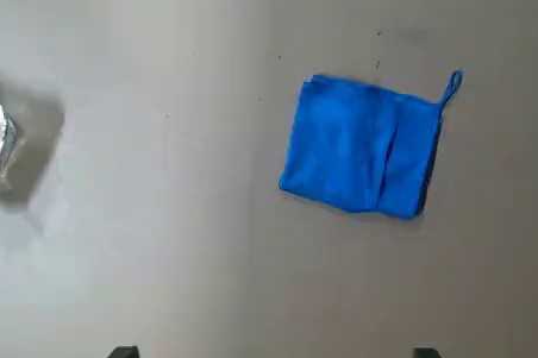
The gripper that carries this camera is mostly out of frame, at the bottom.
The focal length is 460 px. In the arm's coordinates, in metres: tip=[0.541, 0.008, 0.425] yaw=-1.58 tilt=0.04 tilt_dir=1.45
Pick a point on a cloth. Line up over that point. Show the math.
Cloth: pixel (363, 138)
Spot straight below the gripper: (312, 198)
Gap right in the image ≈ 0.060 m
Gap up in the image ≈ 0.072 m
Image right, in the arm's axes = (cos(yaw), sin(yaw)) = (cos(-1.58), sin(-1.58)) = (-0.009, -1.000)
Image up, in the arm's axes = (-sin(yaw), cos(yaw)) = (1.000, -0.009)
Move = gap right × image right + gap up × image up = 0.060 × (-0.009, -1.000) + 0.072 × (1.000, -0.009) = (0.071, -0.061) m
New position = tip + move = (0.541, 0.008) + (0.071, -0.061) = (0.612, -0.053) m
Distance to move = √(0.071² + (-0.061)²) = 0.094 m
Lined up already (within 0.02 m)? 0.094 ≥ 0.02, so no
